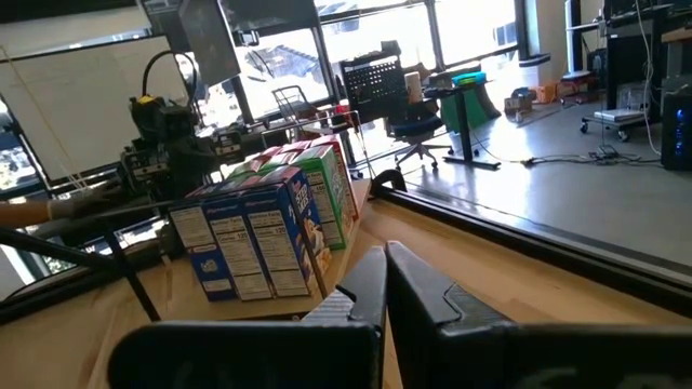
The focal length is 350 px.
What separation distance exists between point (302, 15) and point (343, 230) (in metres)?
3.557

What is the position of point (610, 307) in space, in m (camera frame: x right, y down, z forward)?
(0.232, 0.101, 0.312)

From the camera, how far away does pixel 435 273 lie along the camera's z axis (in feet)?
0.264

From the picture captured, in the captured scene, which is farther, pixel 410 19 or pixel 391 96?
pixel 410 19

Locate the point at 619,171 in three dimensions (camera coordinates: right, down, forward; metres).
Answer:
(1.937, -0.175, 2.525)

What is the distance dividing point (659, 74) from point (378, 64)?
91.65 inches

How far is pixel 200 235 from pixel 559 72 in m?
5.637

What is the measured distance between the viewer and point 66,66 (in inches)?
86.08

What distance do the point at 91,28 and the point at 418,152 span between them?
302.0 centimetres

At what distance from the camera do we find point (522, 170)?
301.9 cm

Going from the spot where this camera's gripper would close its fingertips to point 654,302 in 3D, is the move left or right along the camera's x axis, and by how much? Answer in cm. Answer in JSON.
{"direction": "right", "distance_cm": 25.5}

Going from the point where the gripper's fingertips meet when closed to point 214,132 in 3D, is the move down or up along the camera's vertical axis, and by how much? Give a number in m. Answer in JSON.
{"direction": "up", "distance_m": 0.125}

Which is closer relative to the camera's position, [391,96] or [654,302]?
[654,302]

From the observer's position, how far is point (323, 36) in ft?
12.010

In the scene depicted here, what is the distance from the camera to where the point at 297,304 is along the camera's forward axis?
35.3cm

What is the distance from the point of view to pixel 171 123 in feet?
1.822

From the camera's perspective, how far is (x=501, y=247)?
443 mm

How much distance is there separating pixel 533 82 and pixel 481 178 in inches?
106.34

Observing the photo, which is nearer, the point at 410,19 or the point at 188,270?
the point at 188,270

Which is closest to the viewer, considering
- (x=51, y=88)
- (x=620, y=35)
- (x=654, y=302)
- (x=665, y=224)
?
(x=654, y=302)

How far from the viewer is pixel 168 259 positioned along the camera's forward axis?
670mm

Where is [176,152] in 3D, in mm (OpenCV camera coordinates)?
(-261, -63, 521)

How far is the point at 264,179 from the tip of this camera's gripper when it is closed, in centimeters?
27.2

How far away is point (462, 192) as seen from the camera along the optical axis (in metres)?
2.877

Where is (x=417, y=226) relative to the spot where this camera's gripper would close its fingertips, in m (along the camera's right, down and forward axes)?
(0.094, 0.031, 0.451)

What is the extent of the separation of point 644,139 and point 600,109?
1161 mm

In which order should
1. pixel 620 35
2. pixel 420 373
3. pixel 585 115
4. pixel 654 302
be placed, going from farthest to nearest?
pixel 585 115
pixel 620 35
pixel 654 302
pixel 420 373
